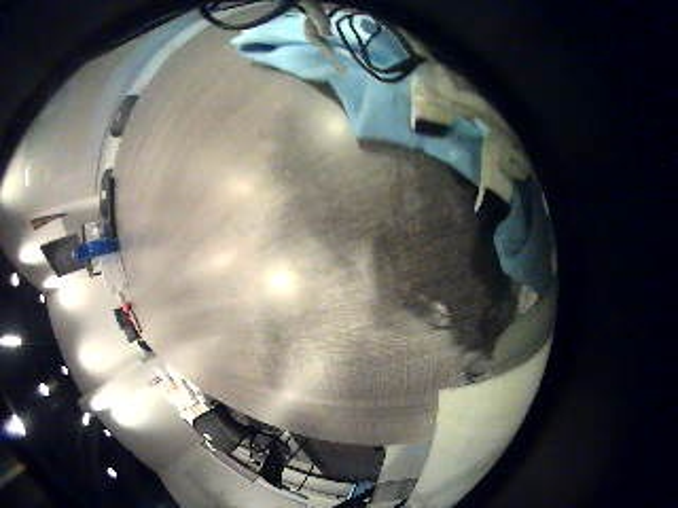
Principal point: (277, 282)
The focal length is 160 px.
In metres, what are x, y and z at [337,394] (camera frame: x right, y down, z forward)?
(0.059, 0.107, 0.124)

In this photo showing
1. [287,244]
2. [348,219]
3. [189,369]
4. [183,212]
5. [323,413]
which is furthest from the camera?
[189,369]

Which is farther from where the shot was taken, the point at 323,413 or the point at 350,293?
the point at 323,413

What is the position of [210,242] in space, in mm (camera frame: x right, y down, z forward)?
(-67, -41, 153)

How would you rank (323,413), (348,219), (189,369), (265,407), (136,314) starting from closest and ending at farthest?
(348,219) → (323,413) → (265,407) → (189,369) → (136,314)

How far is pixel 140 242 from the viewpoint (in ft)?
0.97

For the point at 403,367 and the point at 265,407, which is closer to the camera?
the point at 403,367

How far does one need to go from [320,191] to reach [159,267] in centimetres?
29.5

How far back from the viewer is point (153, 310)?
370mm

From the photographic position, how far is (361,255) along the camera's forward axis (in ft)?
0.28

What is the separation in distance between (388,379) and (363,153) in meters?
0.16

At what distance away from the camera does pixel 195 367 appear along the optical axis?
0.30m

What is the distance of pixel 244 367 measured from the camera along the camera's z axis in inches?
7.43

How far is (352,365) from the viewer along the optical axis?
10.8 centimetres

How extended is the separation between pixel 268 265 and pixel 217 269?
66 millimetres

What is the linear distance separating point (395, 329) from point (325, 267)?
6.2cm

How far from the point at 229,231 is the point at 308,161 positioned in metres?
0.09

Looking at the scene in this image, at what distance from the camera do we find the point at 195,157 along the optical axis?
0.13 meters

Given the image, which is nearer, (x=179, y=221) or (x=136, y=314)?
(x=179, y=221)

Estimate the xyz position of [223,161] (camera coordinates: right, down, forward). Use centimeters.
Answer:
(-4.7, -10.8, 11.7)

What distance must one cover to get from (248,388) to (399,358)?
0.20 metres

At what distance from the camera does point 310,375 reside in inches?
5.29

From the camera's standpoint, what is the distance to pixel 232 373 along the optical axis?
21.5 centimetres
